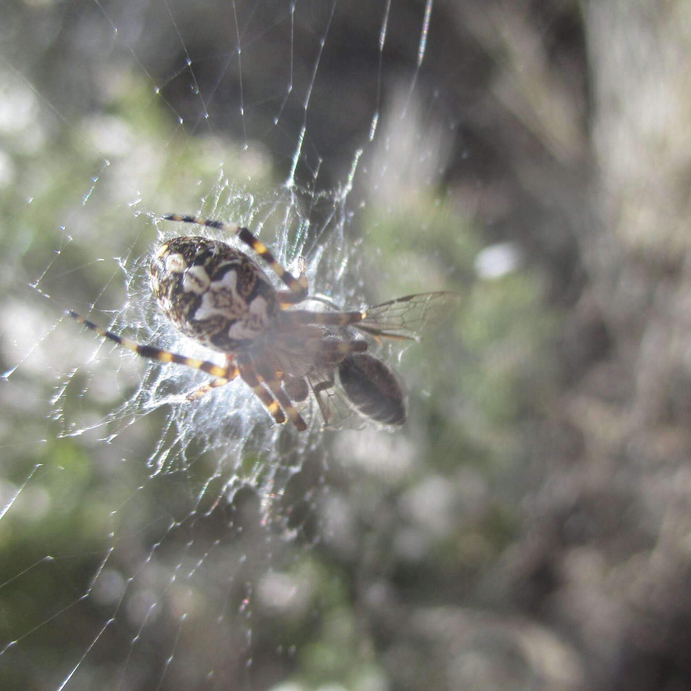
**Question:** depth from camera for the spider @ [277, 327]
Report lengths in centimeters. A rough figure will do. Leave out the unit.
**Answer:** 4

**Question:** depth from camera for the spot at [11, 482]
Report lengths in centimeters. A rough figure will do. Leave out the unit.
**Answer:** 5

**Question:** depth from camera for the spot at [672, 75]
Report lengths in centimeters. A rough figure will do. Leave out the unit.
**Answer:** 6

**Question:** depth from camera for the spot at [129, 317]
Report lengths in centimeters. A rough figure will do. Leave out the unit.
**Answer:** 4

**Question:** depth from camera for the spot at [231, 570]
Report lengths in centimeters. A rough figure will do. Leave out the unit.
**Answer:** 6

